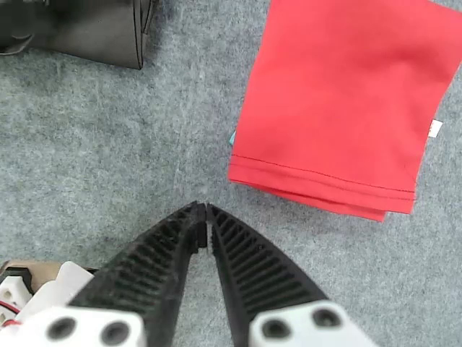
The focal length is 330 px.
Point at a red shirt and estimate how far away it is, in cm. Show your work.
Location: (339, 101)
Edge pixels: (251, 69), (431, 120)
Size in pixels = √((431 - 251)² + (120 - 69)²) = 187 px
Physical size ≈ 14.4 cm
Distance = focal length · physical size / size in pixels = 330 · 14.4 / 187 = 25.4 cm
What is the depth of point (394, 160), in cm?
25.8
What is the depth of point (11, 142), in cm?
23.8
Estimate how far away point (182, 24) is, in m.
0.270
